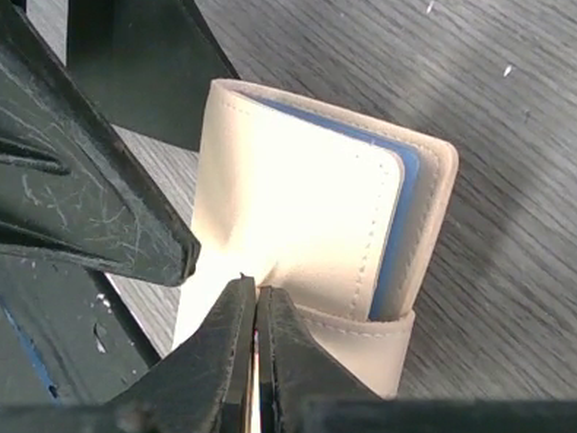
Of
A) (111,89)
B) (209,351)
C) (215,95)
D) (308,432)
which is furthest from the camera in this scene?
(111,89)

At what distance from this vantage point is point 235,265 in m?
0.16

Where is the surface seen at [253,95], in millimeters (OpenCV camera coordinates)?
(-9, -30, 156)

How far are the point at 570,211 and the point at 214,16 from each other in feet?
0.52

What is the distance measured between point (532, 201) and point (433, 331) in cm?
5.0

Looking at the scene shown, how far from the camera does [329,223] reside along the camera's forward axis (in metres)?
0.15

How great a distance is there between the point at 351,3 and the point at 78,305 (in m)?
0.19

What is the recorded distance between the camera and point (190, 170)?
0.862ft

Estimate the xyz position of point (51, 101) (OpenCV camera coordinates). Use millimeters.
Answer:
(-48, -23, 127)

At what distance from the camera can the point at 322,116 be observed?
0.503ft

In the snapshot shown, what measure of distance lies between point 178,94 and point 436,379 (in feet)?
0.40

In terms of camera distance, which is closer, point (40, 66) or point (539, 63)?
point (40, 66)

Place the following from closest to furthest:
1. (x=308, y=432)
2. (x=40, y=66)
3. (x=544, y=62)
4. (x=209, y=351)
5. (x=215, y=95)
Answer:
(x=308, y=432), (x=209, y=351), (x=40, y=66), (x=215, y=95), (x=544, y=62)

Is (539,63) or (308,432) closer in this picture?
(308,432)

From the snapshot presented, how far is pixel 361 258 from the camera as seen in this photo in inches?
5.80

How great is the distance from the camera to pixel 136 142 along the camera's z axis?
28.2 centimetres

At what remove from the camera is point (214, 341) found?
10.3cm

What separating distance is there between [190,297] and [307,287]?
0.114ft

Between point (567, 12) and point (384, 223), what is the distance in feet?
0.30

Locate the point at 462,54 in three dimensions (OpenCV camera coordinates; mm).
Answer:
(54, -50, 200)

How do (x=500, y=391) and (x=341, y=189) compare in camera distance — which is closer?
(x=341, y=189)

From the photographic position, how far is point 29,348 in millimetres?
317

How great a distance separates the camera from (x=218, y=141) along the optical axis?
0.518ft
